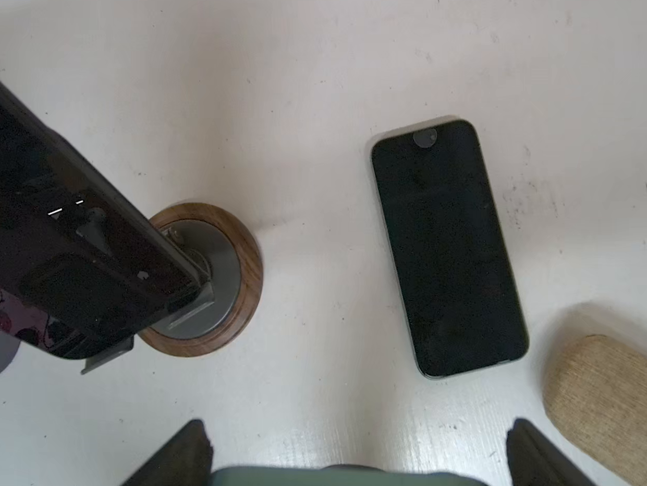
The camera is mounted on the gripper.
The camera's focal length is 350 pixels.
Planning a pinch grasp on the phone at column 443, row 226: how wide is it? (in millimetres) about 69 millimetres
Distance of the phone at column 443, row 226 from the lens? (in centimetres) about 22.3 centimetres
